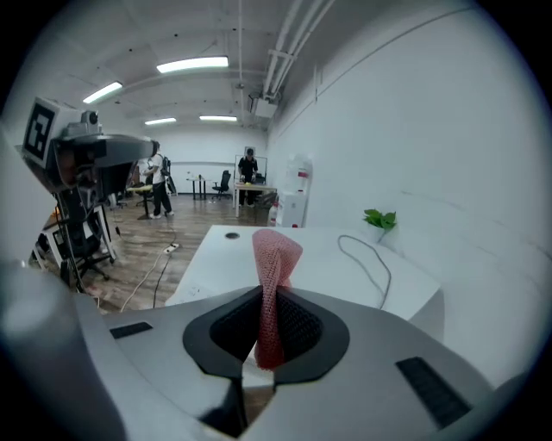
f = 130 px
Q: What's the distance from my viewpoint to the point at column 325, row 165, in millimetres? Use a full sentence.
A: The picture puts the point at column 325, row 165 at a depth of 1233 mm.
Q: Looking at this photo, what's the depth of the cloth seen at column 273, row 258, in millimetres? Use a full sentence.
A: Seen from the camera, the cloth seen at column 273, row 258 lies at a depth of 112 mm.
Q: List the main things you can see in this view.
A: I can see a gripper, a white table, a green leafy plant, a cable, a white water dispenser, office furniture and two people in the background.
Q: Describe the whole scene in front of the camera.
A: A gripper holds a reddish textured cloth in front of a white table in a large, bright room with white walls and a wood-look floor. A green plant and a cable are near the right side of the table, and another piece of robotic equipment with a black-and-white square marker is on the left. Two people stand farther back among desks and a chair.
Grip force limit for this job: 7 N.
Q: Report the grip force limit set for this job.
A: 7 N
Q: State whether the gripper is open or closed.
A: The gripper is mostly closed, with its jaws pinched around a reddish piece of fabric.
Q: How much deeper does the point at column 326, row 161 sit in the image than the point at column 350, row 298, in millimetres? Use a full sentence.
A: The difference in camera distance, the point at column 326, row 161 minus the point at column 350, row 298, is 932 mm.
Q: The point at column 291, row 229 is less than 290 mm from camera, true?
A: No
